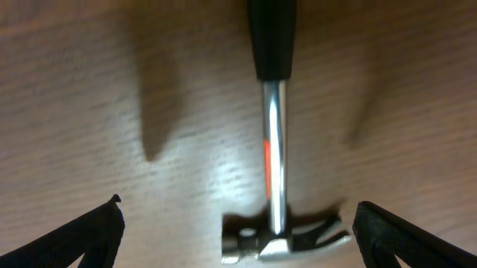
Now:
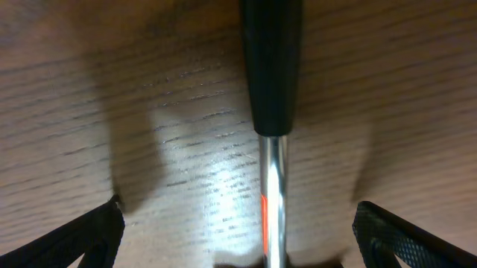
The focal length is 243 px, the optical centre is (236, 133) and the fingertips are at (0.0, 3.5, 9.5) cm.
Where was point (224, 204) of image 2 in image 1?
[231, 155]
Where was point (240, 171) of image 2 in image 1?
[245, 122]
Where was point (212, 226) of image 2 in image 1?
[220, 177]
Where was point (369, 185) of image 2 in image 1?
[362, 136]
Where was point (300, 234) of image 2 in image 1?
[300, 184]
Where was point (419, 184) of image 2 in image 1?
[409, 135]
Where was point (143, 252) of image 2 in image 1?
[160, 202]
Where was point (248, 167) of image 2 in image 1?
[253, 118]
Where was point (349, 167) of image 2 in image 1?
[344, 118]
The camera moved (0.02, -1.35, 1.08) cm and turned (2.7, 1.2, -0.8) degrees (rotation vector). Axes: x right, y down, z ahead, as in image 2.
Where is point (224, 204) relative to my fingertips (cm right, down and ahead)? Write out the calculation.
Same point in image 1: (231, 155)
Lens distortion: small
Without the rotation = (231, 155) rotated by (-2.7, -1.2, 0.8) degrees = (225, 167)
Disparity in y = 167 - 204 = -37 px
Pixels from centre = 167 - 133 = 34 px
Depth = (focal length * move down - pixels from centre * move ahead) / disparity = (243 * (-1.35) - 34 * 1.08) / (-37) = (-328.05 - 36.72) / (-37) = -364.77 / (-37) = 9.9 cm
Right of the camera = (x - centre x) * depth / focal length = (224 - 236) * 9.9 / 243 = -0.5 cm
Down from the camera = (y - centre y) * depth / focal length = (204 - 133) * 9.9 / 243 = 2.9 cm
Offset = (right, down, depth) - fingertips = (-0.5, 2.9, 9.9) - (0.0, 3.5, 9.5) = (-0.5, -0.6, 0.4) cm
Would closing now pinch that exact spot? maybe
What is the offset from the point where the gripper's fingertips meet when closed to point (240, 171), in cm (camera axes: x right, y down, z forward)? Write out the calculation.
Same point in image 1: (245, 122)
Lens distortion: small
Without the rotation = (245, 122) rotated by (-2.7, -1.2, 0.8) degrees = (240, 134)
Disparity in y = 134 - 171 = -37 px
Pixels from centre = 134 - 133 = 1 px
Depth = (focal length * move down - pixels from centre * move ahead) / disparity = (243 * (-1.35) - 1 * 1.08) / (-37) = (-328.05 - 1.08) / (-37) = -329.13 / (-37) = 8.9 cm
Right of the camera = (x - centre x) * depth / focal length = (240 - 236) * 8.9 / 243 = 0.1 cm
Down from the camera = (y - centre y) * depth / focal length = (171 - 133) * 8.9 / 243 = 1.4 cm
Offset = (right, down, depth) - fingertips = (0.1, 1.4, 8.9) - (0.0, 3.5, 9.5) = (0.1, -2.1, -0.6) cm
Would closing now pinch that exact spot? no
